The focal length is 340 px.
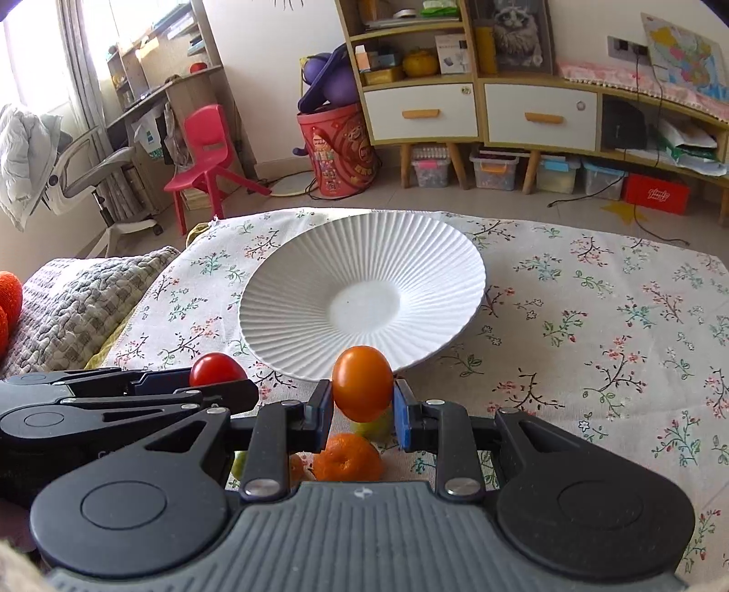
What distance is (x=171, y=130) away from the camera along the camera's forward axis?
1220mm

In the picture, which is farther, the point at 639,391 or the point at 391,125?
the point at 391,125

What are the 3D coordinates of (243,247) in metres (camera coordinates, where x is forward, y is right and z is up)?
(0.426, -0.157, 0.082)

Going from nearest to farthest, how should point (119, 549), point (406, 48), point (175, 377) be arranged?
point (119, 549) → point (175, 377) → point (406, 48)

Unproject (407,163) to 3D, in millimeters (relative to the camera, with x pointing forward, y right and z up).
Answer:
(1120, 162, 522)

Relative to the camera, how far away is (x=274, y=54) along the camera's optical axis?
113.1cm

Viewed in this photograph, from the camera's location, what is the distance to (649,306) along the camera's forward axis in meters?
0.238

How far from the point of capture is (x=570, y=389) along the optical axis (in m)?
0.208

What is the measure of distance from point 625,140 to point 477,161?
1.751 ft

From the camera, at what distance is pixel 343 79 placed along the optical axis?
0.956m

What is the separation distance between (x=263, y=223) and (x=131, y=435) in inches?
15.58

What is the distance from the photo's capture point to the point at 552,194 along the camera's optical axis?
39.16 inches

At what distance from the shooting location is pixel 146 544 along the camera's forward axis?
0.034 meters

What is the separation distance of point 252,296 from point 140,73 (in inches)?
90.50

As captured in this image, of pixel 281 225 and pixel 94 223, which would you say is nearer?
pixel 281 225

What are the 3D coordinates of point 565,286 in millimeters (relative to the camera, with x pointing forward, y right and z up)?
(282, 195, 23)

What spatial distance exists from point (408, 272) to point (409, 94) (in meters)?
0.872

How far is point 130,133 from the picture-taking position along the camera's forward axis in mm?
1417

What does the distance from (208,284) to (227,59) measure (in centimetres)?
149.0

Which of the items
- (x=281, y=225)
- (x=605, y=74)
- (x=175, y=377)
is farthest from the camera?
(x=605, y=74)

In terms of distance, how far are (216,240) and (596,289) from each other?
47.2 cm

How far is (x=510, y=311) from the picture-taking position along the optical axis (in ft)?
0.894
